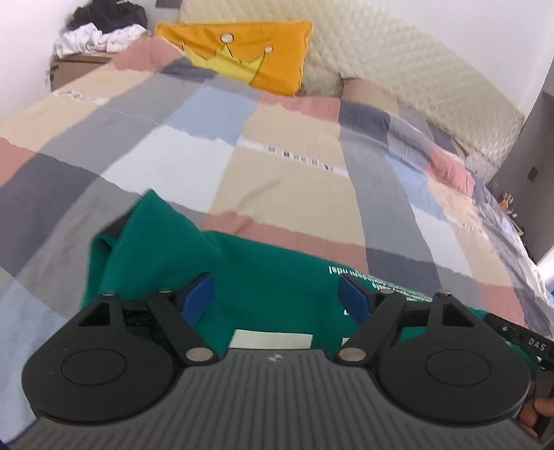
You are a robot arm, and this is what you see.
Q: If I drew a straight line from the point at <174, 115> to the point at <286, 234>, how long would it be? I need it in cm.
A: 35.9 cm
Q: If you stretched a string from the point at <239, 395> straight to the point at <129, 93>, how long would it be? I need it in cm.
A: 67.2 cm
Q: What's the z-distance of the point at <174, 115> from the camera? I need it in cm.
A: 49.2 cm
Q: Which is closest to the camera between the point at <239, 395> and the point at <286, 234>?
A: the point at <239, 395>
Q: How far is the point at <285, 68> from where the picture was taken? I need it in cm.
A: 81.2 cm
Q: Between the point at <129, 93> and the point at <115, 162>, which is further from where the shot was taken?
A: the point at <129, 93>
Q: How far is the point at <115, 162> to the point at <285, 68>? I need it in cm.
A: 70.8 cm
